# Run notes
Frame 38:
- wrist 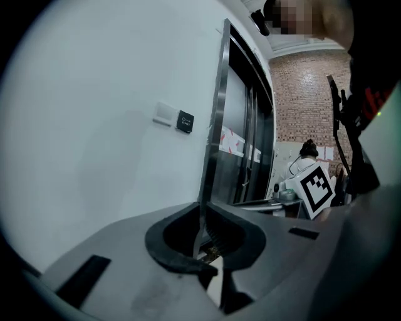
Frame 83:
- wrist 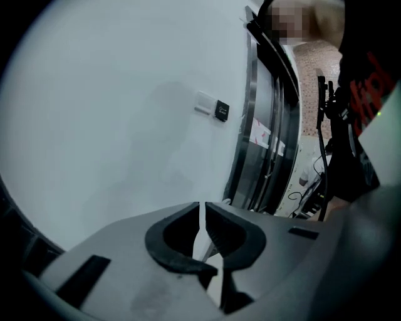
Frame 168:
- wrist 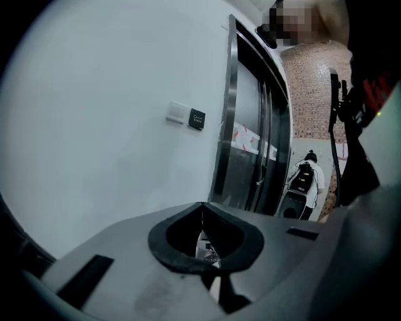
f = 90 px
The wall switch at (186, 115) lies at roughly 41.6 centimeters from the camera.
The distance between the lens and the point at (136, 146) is 32.3 centimeters.
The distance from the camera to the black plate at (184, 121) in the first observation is 40.7 centimeters.
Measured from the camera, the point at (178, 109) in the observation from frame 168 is 39.2 centimeters away.
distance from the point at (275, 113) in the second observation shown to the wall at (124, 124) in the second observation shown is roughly 162.1 centimeters
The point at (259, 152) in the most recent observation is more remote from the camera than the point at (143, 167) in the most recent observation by 86.0 centimeters.
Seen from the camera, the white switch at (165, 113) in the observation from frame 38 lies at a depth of 34.9 centimeters.
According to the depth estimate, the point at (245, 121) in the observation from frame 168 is 97.2 centimeters from the camera.
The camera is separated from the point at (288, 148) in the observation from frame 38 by 186.7 centimeters.
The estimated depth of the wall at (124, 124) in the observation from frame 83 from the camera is 25.6 centimeters.
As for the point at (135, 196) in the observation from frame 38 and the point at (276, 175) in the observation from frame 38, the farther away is the point at (276, 175) in the observation from frame 38.
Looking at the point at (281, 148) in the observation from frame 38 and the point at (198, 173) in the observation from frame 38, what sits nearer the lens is the point at (198, 173) in the observation from frame 38.
